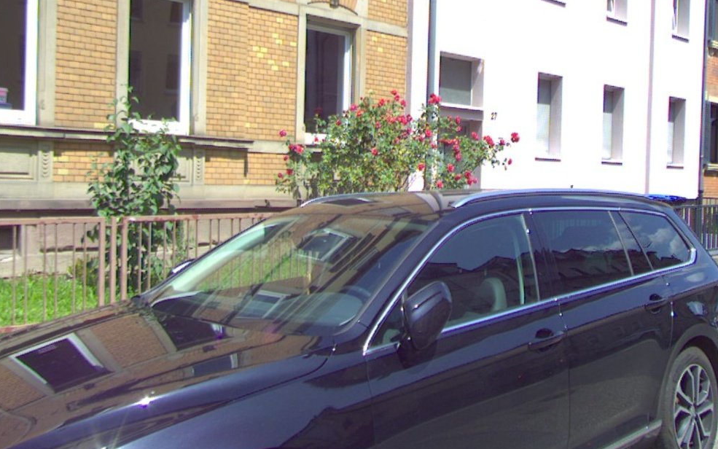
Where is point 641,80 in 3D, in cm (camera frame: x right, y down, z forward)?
(657, -323, 1693)

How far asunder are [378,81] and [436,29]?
1446 millimetres

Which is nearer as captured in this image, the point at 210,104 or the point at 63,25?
the point at 63,25

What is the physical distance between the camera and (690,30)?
718 inches

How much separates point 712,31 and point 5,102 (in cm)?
1753

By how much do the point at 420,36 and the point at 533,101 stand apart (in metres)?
3.40

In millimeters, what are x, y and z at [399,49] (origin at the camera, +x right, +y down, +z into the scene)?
(653, -2797, 11856)

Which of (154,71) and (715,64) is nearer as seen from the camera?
(154,71)

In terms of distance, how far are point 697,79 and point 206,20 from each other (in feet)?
45.9

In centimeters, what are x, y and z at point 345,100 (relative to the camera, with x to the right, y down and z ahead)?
(-23, -191, 1147)

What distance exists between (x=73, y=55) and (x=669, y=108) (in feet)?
47.0

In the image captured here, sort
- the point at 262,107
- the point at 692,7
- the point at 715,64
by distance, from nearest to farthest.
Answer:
1. the point at 262,107
2. the point at 692,7
3. the point at 715,64

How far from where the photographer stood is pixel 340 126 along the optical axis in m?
10.1

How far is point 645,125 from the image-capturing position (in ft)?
56.3

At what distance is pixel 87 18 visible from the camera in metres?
8.36

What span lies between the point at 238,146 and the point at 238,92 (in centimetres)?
71

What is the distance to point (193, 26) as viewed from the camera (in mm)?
9338

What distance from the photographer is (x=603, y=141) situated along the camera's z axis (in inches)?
629

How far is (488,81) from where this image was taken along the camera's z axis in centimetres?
1315

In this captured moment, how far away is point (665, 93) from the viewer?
57.3 ft

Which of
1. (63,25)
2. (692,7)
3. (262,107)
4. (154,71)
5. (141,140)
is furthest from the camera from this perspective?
(692,7)

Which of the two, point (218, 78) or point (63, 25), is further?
point (218, 78)

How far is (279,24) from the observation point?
1029 centimetres
